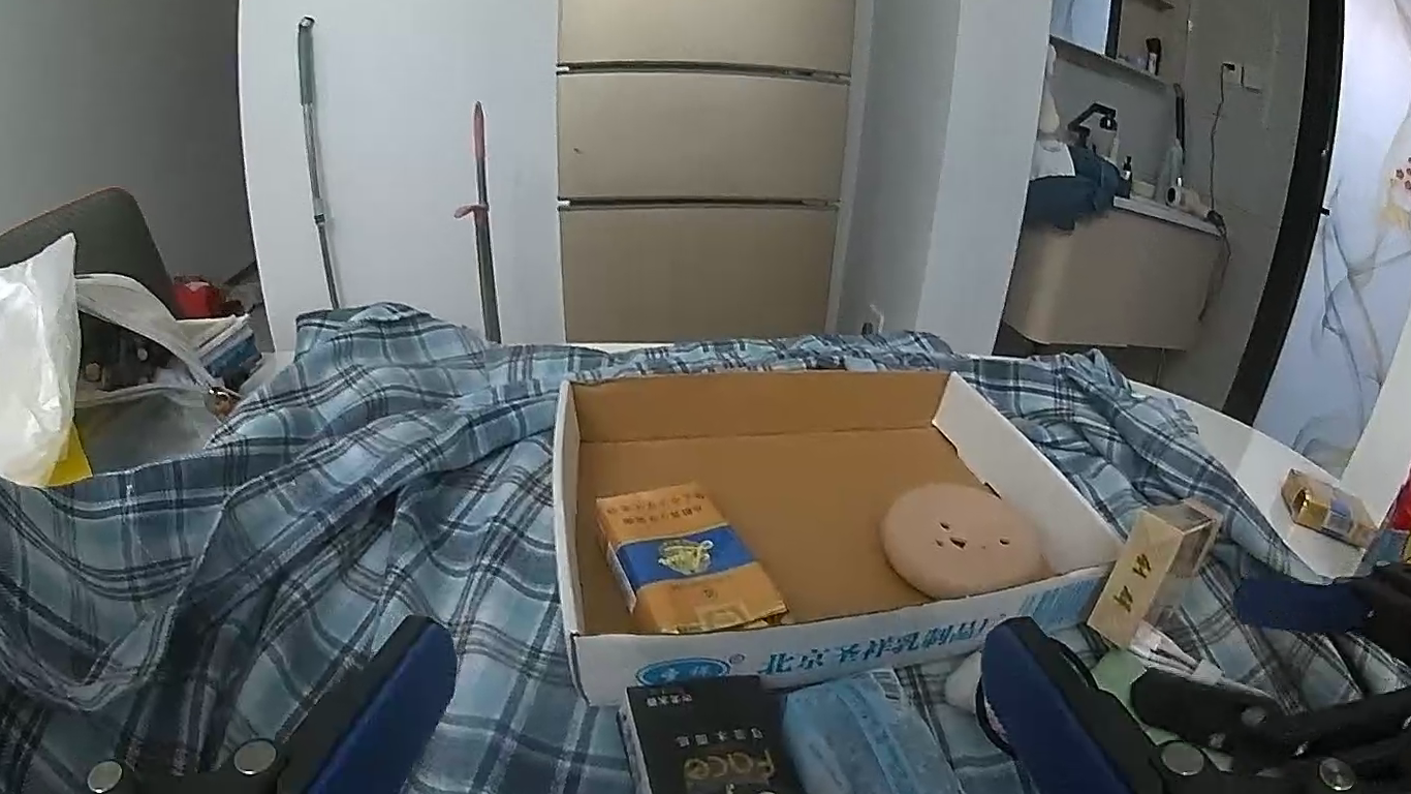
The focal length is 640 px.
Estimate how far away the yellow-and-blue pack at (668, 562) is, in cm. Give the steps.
Real size: about 5.7 cm
Edges: (613, 572), (747, 549)
Size in the image = sqrt((747 - 613)^2 + (572 - 549)^2) = 136 px
Depth = focal length * real size / size in the image = 640 * 5.7 / 136 = 26.8 cm
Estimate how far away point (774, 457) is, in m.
0.355
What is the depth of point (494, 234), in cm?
151.2
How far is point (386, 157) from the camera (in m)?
1.343
